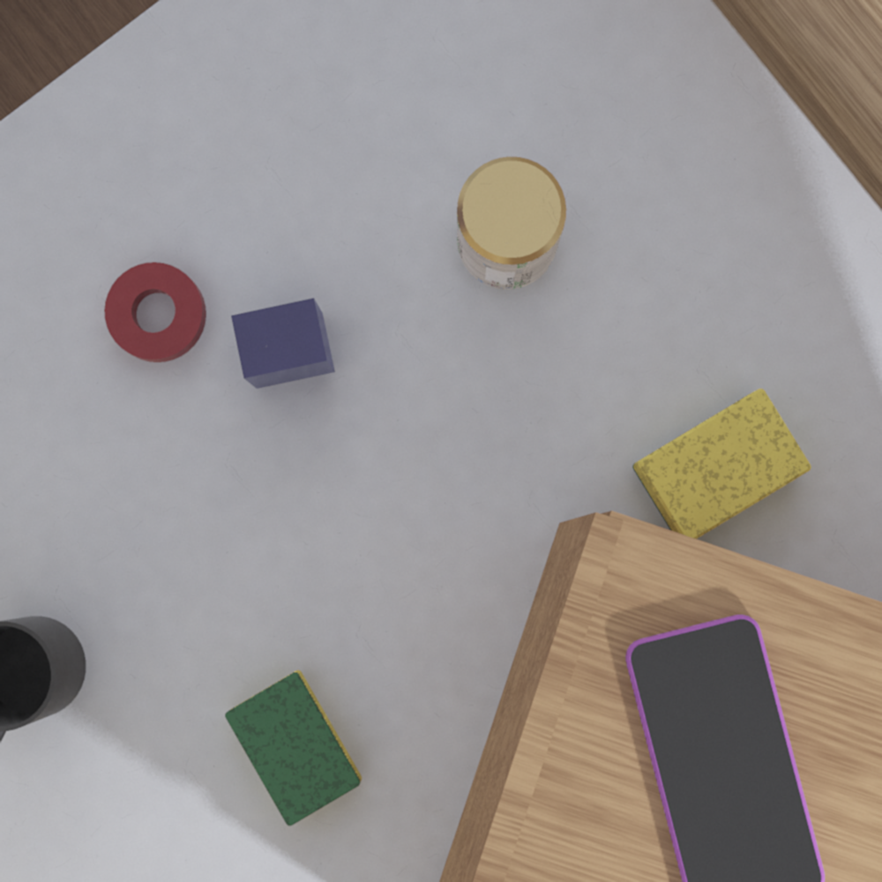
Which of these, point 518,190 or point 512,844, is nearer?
point 512,844

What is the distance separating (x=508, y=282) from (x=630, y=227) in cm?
10.8

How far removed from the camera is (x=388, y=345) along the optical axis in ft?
3.873

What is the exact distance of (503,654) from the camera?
45.82 inches

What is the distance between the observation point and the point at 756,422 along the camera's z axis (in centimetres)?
113.2

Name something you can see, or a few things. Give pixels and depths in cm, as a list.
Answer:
- can (510,221): 107.4 cm

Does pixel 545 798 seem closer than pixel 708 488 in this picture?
Yes

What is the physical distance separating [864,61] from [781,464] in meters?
0.289

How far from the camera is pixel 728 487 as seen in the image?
1129mm

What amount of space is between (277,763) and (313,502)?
18.9 cm

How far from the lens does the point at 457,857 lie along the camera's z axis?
1037 mm

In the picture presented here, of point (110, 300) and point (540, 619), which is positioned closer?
point (540, 619)

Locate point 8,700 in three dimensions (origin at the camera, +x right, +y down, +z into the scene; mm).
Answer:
(-314, 189, 1162)

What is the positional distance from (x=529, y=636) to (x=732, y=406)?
0.738 ft

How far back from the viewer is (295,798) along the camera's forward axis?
44.58 inches

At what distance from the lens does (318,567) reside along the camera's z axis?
1.170 meters

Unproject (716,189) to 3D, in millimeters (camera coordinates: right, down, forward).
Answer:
(204, -187, 1185)

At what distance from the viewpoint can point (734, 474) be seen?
1.130m
